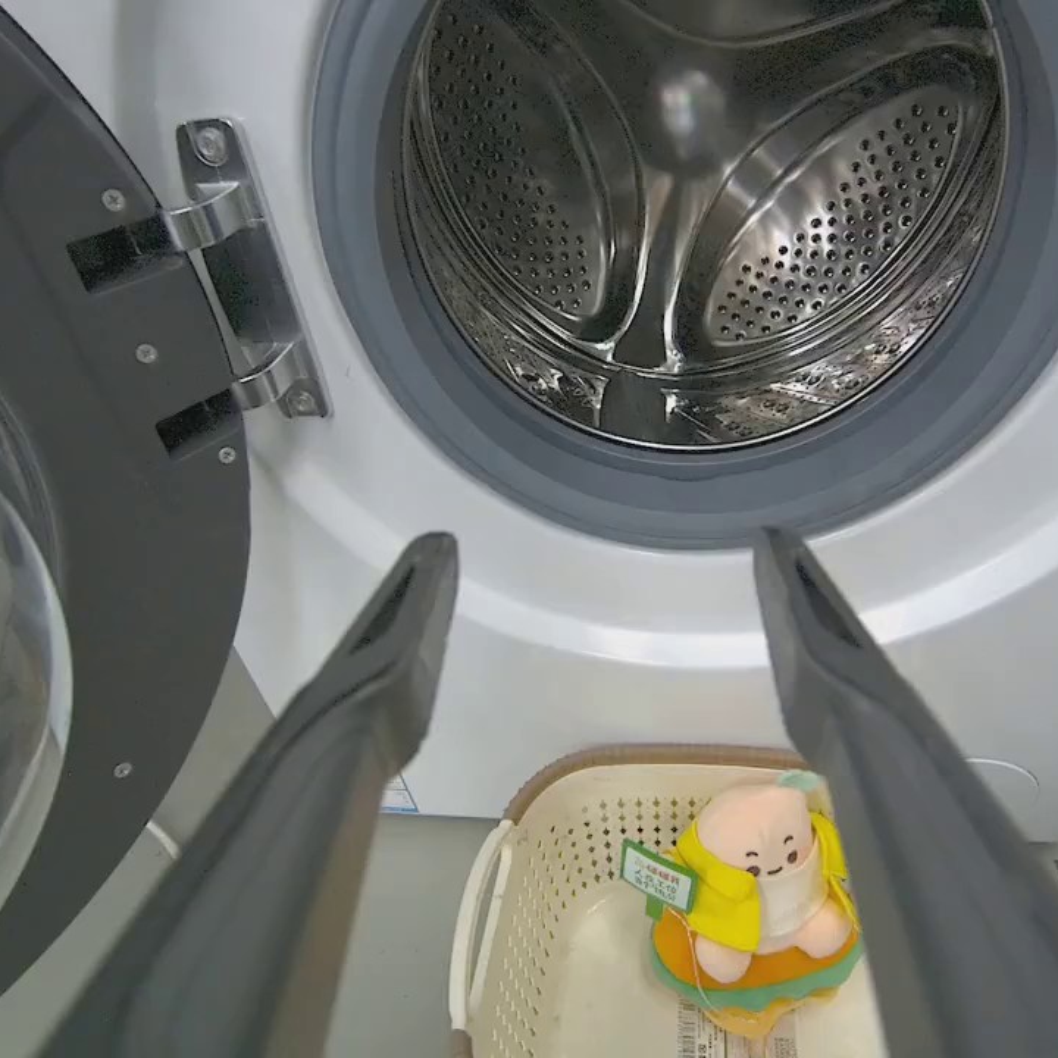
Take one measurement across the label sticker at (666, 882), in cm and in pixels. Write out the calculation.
Actual size ~ 4.9 cm
Opposite edges: (623, 859), (694, 897)
Size in pixels = sqrt((694 - 623)**2 + (897 - 859)**2) = 81 px
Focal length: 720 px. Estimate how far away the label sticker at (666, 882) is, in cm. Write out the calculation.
Depth = focal length * actual size / size in pixels = 720 * 4.9 / 81 = 43.6 cm
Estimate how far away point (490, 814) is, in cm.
59.2
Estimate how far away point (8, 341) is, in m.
0.246
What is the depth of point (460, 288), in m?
0.427
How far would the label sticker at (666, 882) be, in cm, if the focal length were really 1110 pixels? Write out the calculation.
Depth = focal length * actual size / size in pixels = 1110 * 4.9 / 81 = 67.1 cm
